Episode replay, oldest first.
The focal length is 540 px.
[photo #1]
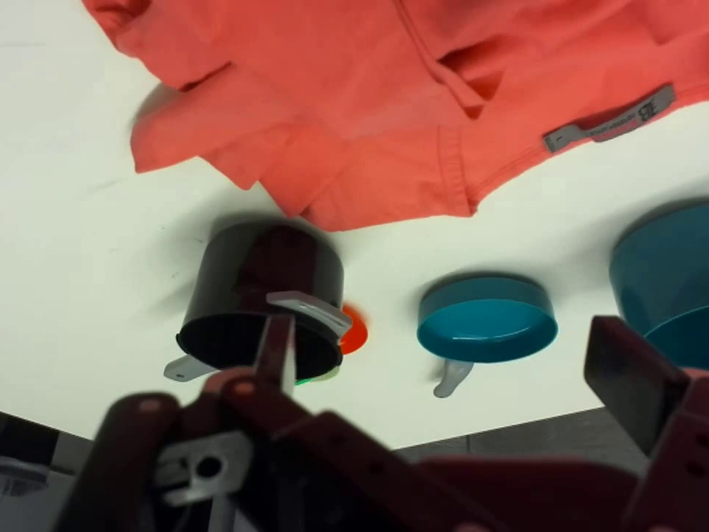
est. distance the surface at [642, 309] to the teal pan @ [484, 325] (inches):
6.5
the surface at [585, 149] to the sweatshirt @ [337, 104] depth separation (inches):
2.1
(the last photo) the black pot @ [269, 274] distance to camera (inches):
14.5
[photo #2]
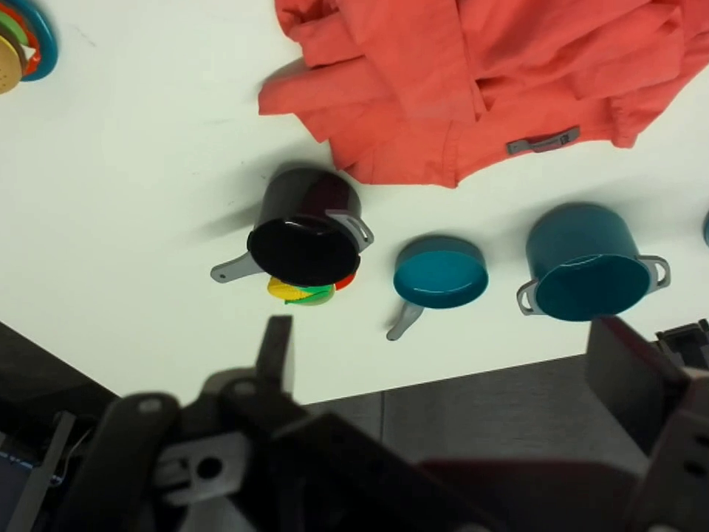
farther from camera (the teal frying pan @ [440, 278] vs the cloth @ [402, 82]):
teal frying pan
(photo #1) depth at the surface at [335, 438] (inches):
3.6
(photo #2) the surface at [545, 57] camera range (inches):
19.2
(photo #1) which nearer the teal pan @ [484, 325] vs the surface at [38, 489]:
teal pan @ [484, 325]
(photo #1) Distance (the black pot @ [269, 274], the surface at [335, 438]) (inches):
11.1
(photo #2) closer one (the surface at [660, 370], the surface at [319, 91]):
surface at [660, 370]
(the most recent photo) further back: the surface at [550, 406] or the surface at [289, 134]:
surface at [550, 406]
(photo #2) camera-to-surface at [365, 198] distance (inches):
24.5
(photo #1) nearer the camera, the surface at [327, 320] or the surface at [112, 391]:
surface at [327, 320]
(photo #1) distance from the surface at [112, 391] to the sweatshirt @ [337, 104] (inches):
22.5
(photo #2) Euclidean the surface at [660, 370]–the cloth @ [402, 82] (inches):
15.3
